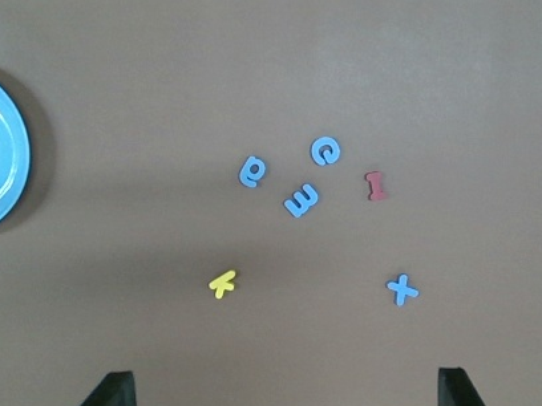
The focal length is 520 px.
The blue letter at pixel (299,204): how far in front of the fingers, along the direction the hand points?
~42.3cm.
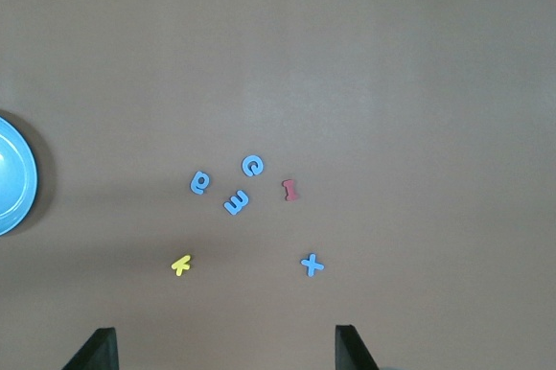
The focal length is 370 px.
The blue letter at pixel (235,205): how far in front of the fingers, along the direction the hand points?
~41.7cm.
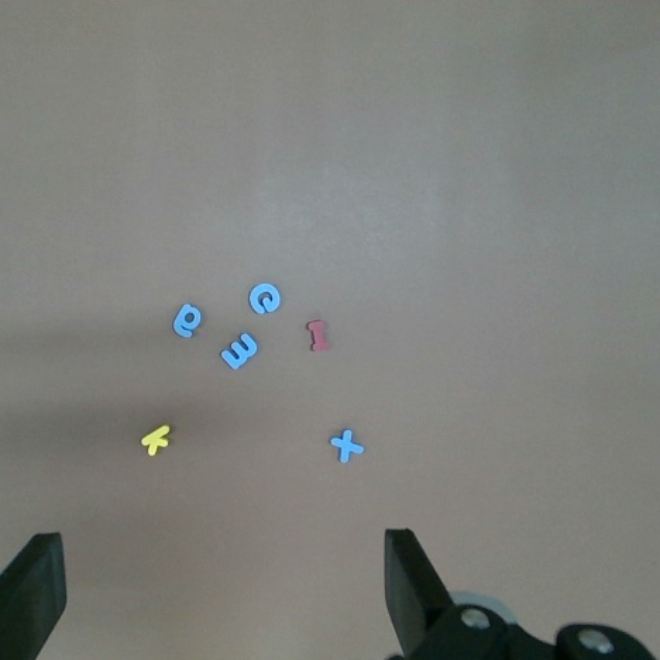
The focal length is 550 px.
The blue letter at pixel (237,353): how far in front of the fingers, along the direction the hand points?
~42.3cm.
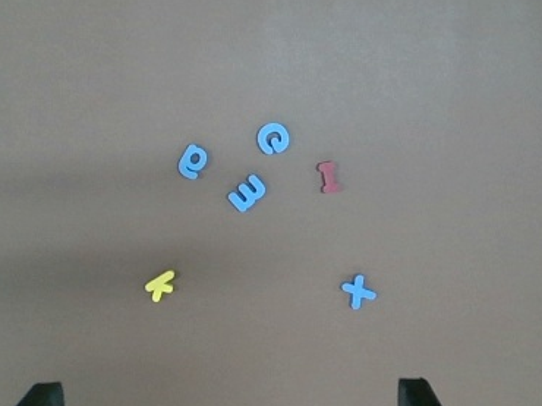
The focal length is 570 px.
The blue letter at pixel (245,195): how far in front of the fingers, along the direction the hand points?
~42.3cm.
